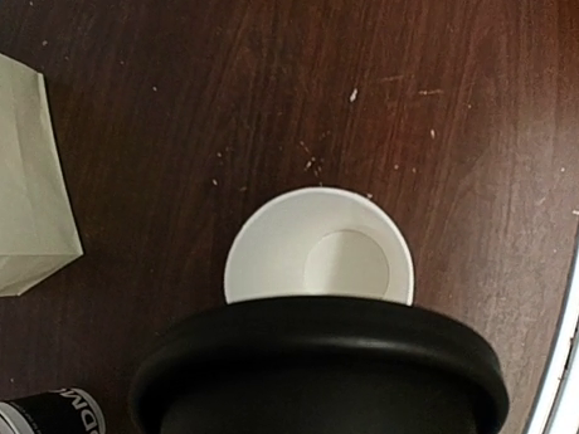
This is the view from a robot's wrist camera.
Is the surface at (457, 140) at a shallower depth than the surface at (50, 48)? Yes
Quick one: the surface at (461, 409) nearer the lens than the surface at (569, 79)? Yes
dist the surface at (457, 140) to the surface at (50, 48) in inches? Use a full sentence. The Euclidean distance from the surface at (457, 140) to the surface at (50, 48) measures 16.7 inches.
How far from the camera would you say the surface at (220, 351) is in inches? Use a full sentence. From where the picture was taken, the surface at (220, 351) is about 2.5 inches away.
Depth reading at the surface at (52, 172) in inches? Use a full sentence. The camera is separated from the surface at (52, 172) by 14.1 inches.
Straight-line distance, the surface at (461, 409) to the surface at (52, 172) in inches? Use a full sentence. Taking depth into account, the surface at (461, 409) and the surface at (52, 172) are 15.6 inches apart.
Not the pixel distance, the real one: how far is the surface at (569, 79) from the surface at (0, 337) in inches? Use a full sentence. The direct distance between the surface at (569, 79) and the surface at (0, 337) works out to 23.6 inches.
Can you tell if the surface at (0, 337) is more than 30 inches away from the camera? No
